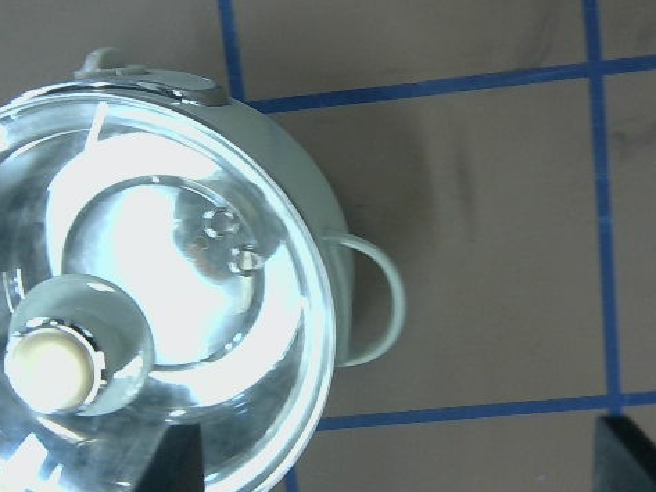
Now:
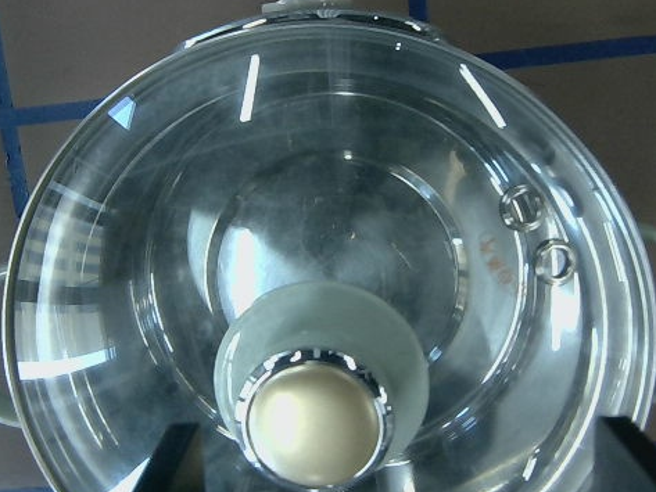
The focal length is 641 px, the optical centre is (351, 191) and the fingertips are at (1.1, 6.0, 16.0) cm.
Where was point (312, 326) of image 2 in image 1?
[70, 304]
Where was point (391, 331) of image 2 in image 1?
[134, 311]
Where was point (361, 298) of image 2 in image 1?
[116, 287]
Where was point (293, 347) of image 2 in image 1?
[51, 316]
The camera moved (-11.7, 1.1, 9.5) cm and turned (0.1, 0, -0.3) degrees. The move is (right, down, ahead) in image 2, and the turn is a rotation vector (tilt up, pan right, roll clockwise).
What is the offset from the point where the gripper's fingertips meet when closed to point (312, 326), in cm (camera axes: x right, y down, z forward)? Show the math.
In image 1: (70, 304)
Lens distortion: small
With the camera's turn undone = (70, 304) rotated by (-0.1, 0, 0.3) degrees = (69, 304)
Shift in x = 69 − 312 = -243 px
Pixels from centre = 69 − 351 = -282 px
Depth = (focal length × move right − pixels from centre × move ahead) / shift = (641 × (-11.7) − (-282) × 9.5) / (-243) = (-7499.7 − (-2679)) / (-243) = -4820.7 / (-243) = 19.8 cm
Right of the camera = (x − centre x) × depth / focal length = (312 − 351) × 19.8 / 641 = -1.2 cm
Down from the camera = (y − centre y) × depth / focal length = (326 − 191) × 19.8 / 641 = 4.2 cm
From the fingertips = (right, down, depth) − fingertips = (-1.2, 4.2, 19.8) − (1.1, 6.0, 16.0) = (-2.3, -1.8, 3.8) cm
If I closed now, would that point be between the fingertips? no
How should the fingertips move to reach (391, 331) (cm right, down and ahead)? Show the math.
In image 1: (134, 311)
Lens distortion: small
With the camera's turn undone = (134, 311) rotated by (-0.1, 0, 0.3) degrees = (133, 311)
Shift in x = 133 − 391 = -258 px
Pixels from centre = 133 − 351 = -218 px
Depth = (focal length × move right − pixels from centre × move ahead) / shift = (641 × (-11.7) − (-218) × 9.5) / (-258) = (-7499.7 − (-2071)) / (-258) = -5428.7 / (-258) = 21.0 cm
Right of the camera = (x − centre x) × depth / focal length = (391 − 351) × 21.0 / 641 = 1.3 cm
Down from the camera = (y − centre y) × depth / focal length = (331 − 191) × 21.0 / 641 = 4.6 cm
From the fingertips = (right, down, depth) − fingertips = (1.3, 4.6, 21.0) − (1.1, 6.0, 16.0) = (0.2, -1.4, 5.0) cm
If I closed now, would that point be between the fingertips? no
